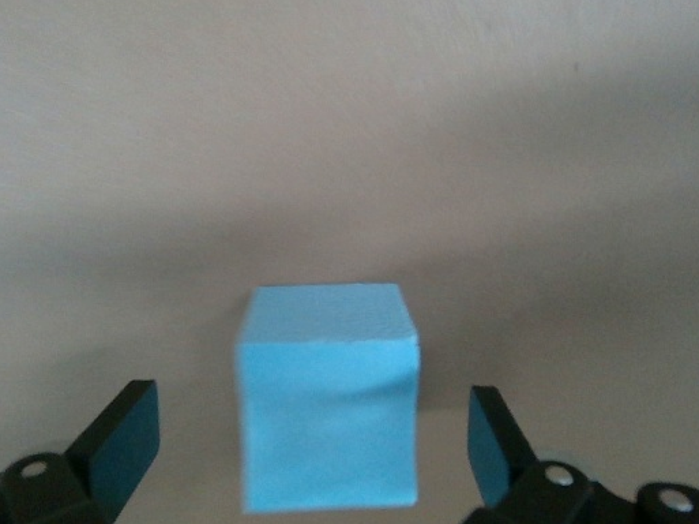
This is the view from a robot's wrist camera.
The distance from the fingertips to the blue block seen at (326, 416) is 1.3 cm.
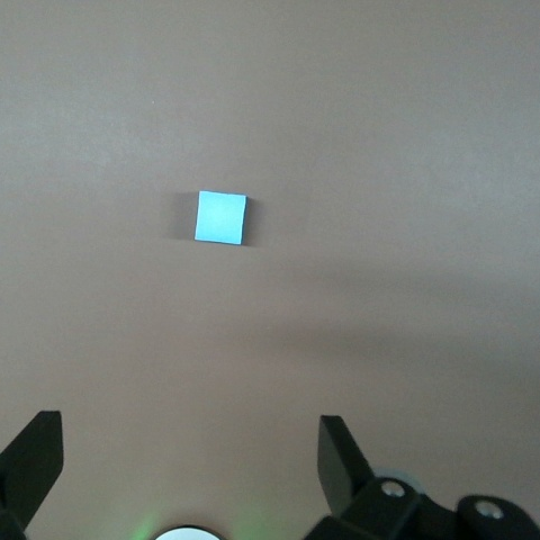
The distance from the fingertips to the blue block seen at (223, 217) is 40.5 cm.
